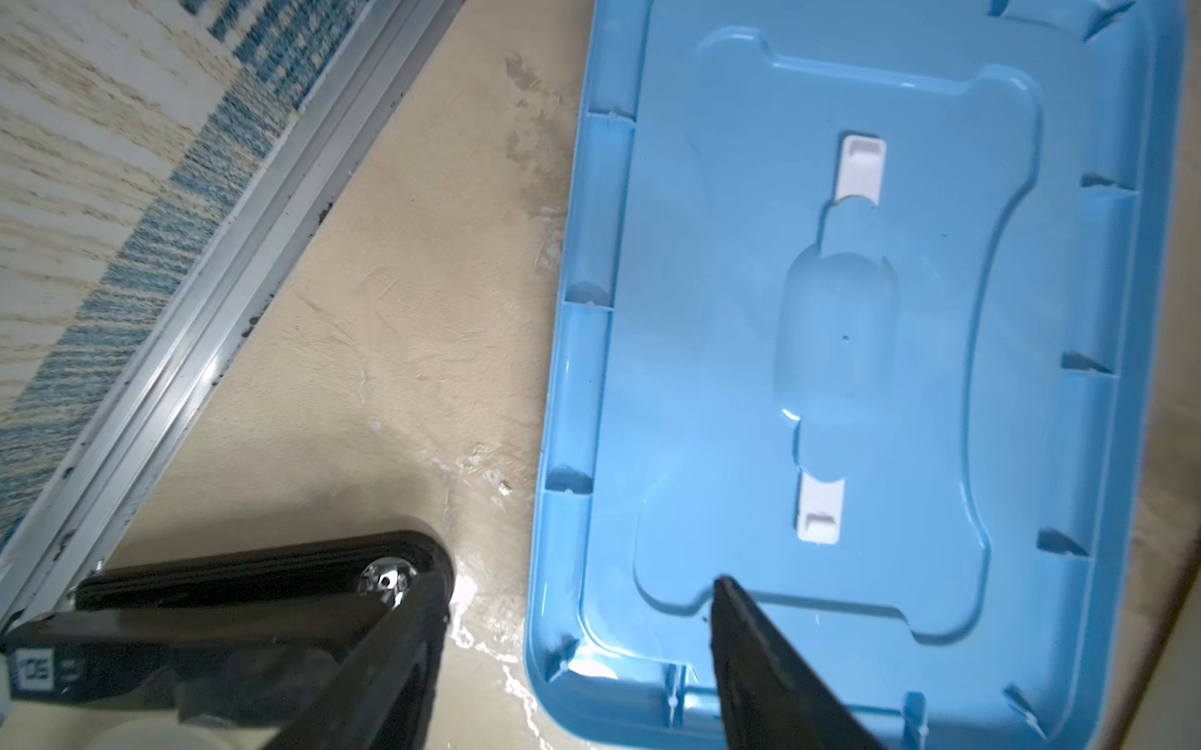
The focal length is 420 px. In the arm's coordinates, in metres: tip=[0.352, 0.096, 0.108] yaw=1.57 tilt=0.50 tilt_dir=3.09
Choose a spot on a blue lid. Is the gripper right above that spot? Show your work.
Blue lid: at (873, 185)
Spot straight below the gripper: (567, 497)
Error right in the image ≈ 0.134 m
Error up in the image ≈ 0.125 m
Image right, in the arm's axes = (cos(yaw), sin(yaw)) = (cos(1.57), sin(1.57)) = (0.001, 1.000)
Image up, in the arm's axes = (-sin(yaw), cos(yaw)) = (-1.000, 0.001)
Move = error right · image right + error up · image up = 0.134 · (0.001, 1.000) + 0.125 · (-1.000, 0.001) = (-0.125, 0.134) m
New position = tip + move = (0.352, 0.096) + (-0.125, 0.134) = (0.227, 0.230) m
Distance to move = √((-0.125)² + 0.134²) = 0.183 m
Lined up (within 0.02 m)? 0.183 ≥ 0.02, so no
